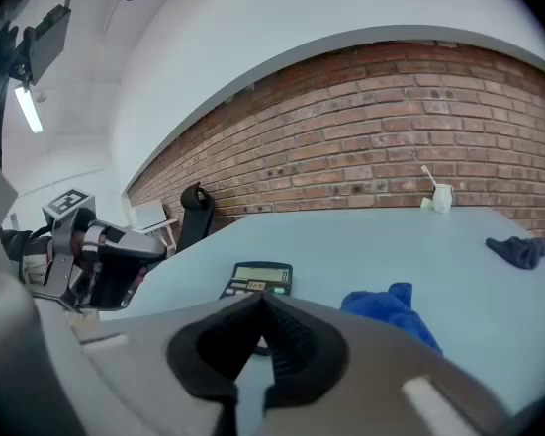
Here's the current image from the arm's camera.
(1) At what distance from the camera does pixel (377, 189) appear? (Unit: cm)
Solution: It's 54.2 centimetres away.
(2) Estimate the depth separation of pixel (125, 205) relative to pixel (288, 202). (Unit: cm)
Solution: by 164.1 centimetres
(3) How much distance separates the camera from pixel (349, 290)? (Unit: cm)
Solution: 23.5 centimetres.
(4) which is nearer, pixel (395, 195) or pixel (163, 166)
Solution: That's pixel (395, 195).
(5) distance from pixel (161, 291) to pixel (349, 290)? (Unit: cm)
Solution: Approximately 43.3 centimetres.
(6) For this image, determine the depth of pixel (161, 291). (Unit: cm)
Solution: Roughly 30.6 centimetres.
